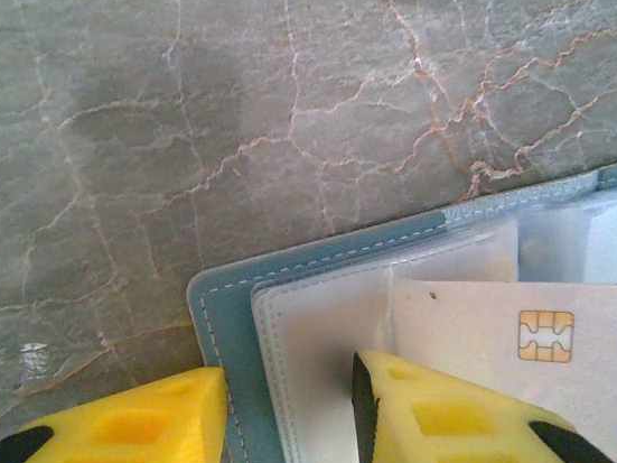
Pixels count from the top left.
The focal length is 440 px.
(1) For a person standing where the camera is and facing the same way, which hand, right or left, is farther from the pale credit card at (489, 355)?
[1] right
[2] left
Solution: 2
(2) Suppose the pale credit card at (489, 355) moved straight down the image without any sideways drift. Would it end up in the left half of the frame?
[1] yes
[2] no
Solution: 2
